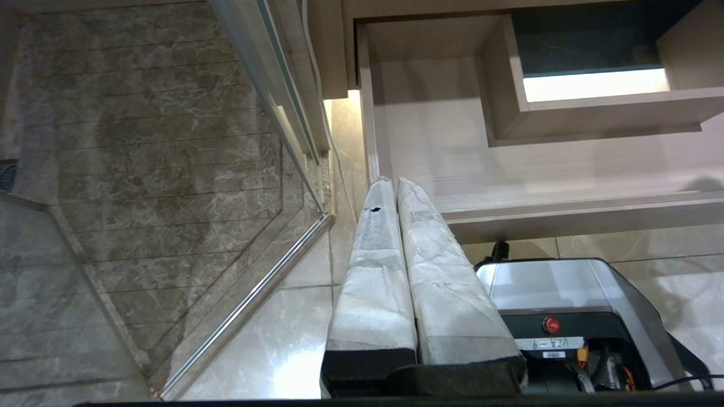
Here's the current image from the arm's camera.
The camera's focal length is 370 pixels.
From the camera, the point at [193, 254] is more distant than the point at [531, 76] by 9.6 cm.
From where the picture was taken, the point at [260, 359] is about 70.0 cm away.
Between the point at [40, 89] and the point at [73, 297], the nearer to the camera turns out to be the point at [73, 297].
